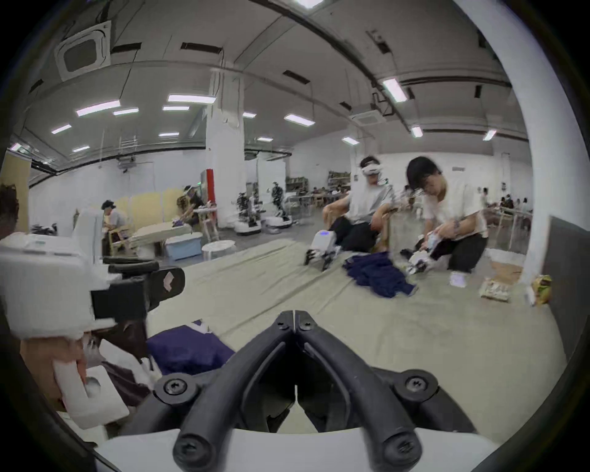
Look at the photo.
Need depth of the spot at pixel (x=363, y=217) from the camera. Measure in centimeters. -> It's roughly 139.2 centimeters from the lens.
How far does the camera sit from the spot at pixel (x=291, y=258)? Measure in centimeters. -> Looks like 105.6 centimeters.
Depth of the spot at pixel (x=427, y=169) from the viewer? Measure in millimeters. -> 750 millimeters, roughly.
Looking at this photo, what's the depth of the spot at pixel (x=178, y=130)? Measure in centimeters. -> Somewhere near 626.4 centimeters.
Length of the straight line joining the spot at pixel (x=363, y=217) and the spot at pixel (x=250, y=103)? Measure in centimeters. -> It comes to 763.8 centimeters.
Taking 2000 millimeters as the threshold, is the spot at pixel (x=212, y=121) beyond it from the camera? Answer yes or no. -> Yes.
